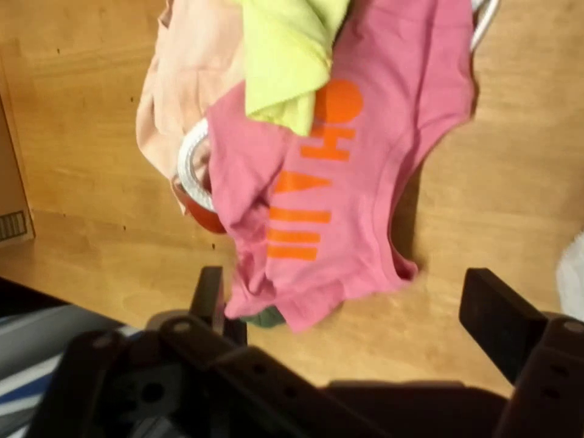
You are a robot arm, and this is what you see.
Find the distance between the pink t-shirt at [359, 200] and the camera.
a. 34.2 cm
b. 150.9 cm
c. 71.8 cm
a. 34.2 cm
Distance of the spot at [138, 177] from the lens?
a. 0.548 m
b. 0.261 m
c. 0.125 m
a. 0.548 m
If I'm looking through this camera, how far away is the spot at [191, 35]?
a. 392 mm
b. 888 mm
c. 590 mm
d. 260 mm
a. 392 mm
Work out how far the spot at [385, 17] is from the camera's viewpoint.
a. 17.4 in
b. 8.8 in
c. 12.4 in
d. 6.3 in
c. 12.4 in
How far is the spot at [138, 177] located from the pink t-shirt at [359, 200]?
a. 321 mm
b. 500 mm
a. 321 mm
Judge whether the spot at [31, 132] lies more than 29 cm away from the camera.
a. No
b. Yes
b. Yes
